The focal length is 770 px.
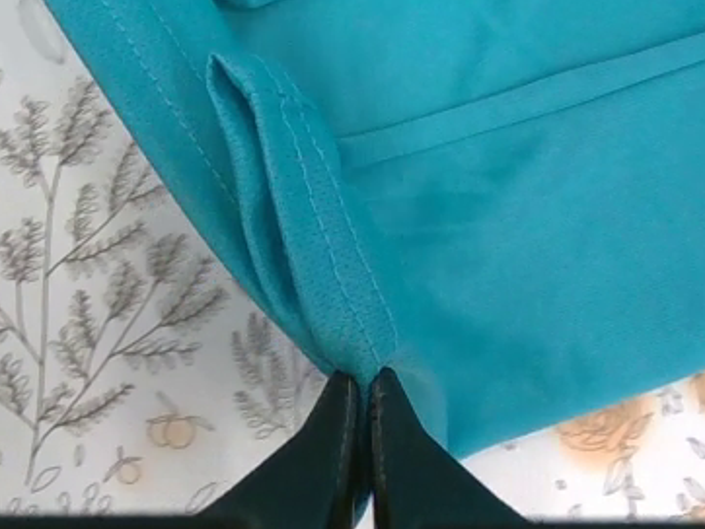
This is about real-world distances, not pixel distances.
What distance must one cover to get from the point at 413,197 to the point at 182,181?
0.074m

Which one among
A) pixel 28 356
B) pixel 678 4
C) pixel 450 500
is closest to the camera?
pixel 450 500

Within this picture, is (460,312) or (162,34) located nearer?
(162,34)

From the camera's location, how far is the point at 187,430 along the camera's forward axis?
23.0cm

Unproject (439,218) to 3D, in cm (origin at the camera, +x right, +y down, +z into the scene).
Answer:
(2.4, -1.3, 21.5)

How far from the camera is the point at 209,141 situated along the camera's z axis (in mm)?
166

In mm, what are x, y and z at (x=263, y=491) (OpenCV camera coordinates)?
(-10, 26, 86)

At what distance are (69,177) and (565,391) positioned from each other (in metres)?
0.156

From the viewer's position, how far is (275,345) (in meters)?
0.227

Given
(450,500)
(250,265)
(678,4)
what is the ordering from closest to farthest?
(450,500) → (250,265) → (678,4)

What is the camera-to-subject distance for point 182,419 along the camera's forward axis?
23.0 centimetres

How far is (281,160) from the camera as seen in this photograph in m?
0.152

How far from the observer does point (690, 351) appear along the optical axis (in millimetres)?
218

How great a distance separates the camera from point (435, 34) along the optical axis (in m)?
0.211

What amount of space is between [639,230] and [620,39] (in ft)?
0.173

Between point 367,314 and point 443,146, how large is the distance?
0.080 meters

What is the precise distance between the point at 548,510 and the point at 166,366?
0.407ft

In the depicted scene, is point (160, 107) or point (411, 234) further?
point (411, 234)

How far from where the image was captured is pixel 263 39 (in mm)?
211

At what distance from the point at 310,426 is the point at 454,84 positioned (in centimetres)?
13.0

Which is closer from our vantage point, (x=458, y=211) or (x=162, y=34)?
(x=162, y=34)

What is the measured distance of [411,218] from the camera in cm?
21.5

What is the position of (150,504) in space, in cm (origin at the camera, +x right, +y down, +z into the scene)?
(-6.2, 7.4, 23.3)
